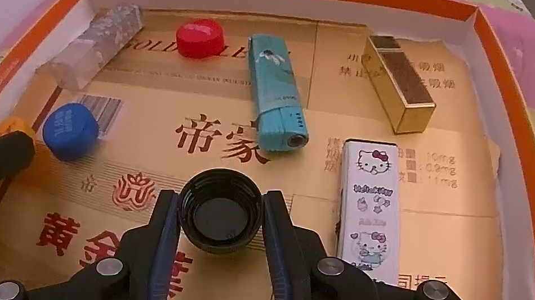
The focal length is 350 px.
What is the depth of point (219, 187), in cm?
12.4
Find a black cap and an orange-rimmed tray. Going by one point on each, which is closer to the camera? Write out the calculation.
Black cap: pixel (222, 218), depth ≈ 12.1 cm
Orange-rimmed tray: pixel (506, 75), depth ≈ 14.3 cm
Depths: 12.1 < 14.3
Answer: black cap
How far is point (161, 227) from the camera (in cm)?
9.3
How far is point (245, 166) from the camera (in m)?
0.156
